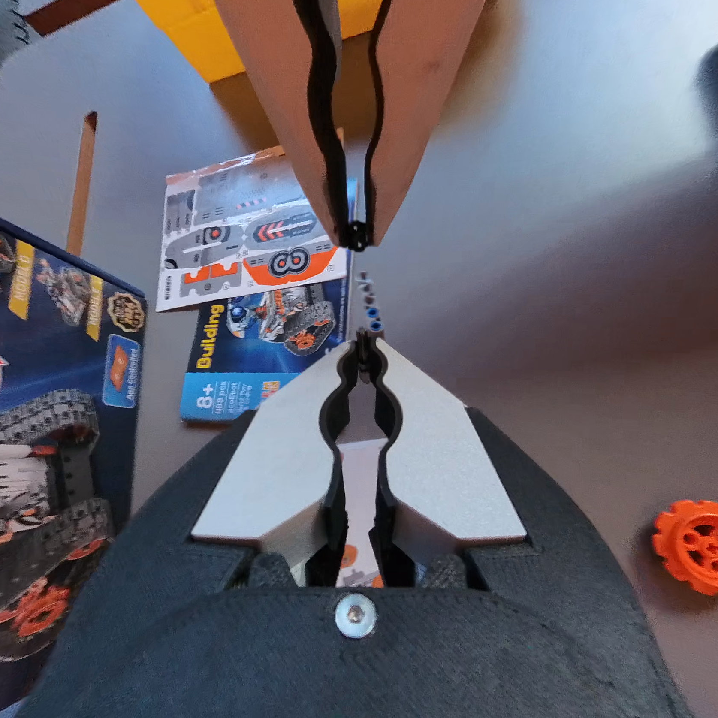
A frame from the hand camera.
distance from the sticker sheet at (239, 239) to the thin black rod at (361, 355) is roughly 202 millimeters
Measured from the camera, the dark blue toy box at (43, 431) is 206 millimeters away.
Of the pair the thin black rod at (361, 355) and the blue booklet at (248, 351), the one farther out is the blue booklet.
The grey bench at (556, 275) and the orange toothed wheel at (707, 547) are 153 millimeters apart.
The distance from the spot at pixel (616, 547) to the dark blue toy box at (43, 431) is 321 millimeters.
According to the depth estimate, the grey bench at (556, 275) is 208 millimeters from the camera.
